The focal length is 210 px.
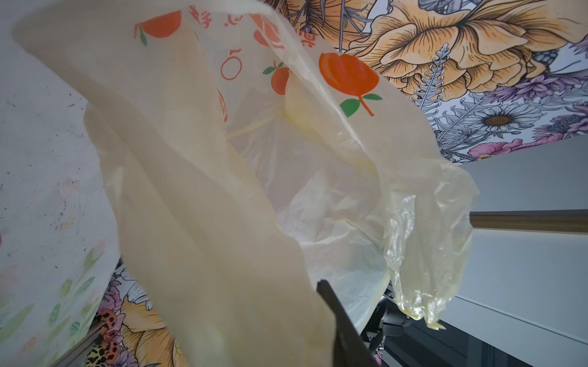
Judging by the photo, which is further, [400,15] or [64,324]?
[64,324]

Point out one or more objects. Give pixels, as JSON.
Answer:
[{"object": "bag", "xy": [223, 190]}]

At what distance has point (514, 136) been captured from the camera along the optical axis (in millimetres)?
533

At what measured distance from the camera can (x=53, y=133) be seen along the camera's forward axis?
10.89 inches

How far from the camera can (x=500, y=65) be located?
380mm

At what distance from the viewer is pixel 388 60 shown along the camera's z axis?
0.43 m

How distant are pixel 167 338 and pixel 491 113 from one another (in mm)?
1047

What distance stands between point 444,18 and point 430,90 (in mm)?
168

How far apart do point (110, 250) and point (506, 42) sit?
2.951ft

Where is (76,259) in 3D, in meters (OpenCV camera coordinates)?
(-0.408, 0.150, 0.400)

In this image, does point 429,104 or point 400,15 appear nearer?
point 400,15

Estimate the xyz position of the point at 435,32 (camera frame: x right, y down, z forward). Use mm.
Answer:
(260, -235, 359)

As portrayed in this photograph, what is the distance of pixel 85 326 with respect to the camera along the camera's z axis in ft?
1.67

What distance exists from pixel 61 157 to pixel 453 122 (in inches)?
32.14

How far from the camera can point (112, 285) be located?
60.9 centimetres

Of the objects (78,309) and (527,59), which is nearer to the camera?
(527,59)

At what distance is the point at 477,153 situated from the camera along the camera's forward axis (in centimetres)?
64.4

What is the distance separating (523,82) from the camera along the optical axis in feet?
1.30
